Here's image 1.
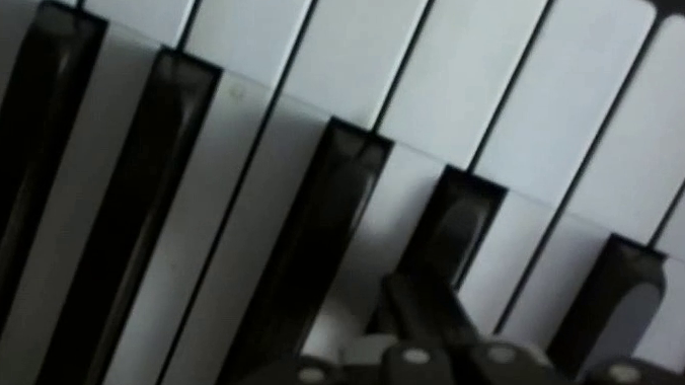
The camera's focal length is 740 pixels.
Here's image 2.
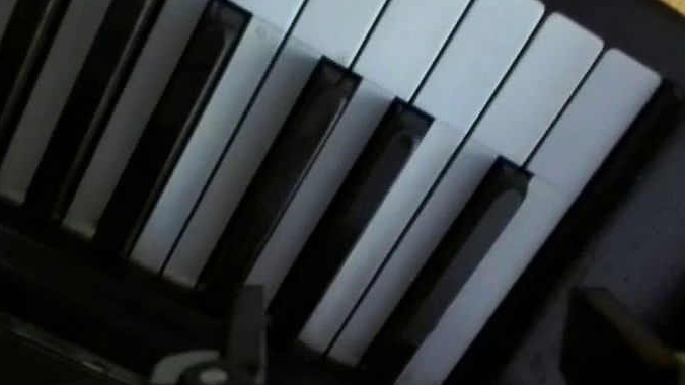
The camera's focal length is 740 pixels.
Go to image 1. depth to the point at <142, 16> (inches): 6.5
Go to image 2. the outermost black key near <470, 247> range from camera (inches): 10.6
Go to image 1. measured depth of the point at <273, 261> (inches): 6.9
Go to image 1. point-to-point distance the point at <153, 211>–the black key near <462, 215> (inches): 2.8
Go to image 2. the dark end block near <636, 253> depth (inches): 10.8
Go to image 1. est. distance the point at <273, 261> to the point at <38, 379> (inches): 2.6
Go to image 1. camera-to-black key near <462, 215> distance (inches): 6.9
